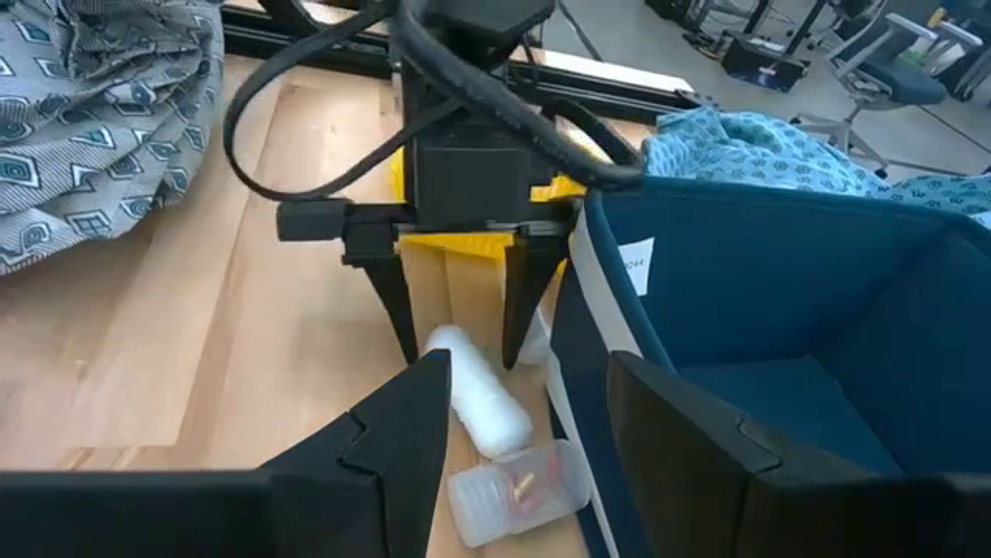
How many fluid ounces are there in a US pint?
There are 16 US fluid ounces in a US pint.
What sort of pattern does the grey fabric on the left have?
Geometric diamonds and swirls, with teal accents
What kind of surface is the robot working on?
A light wooden tabletop
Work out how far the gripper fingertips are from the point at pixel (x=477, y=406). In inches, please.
6.2
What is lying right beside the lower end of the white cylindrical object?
A clear plastic container
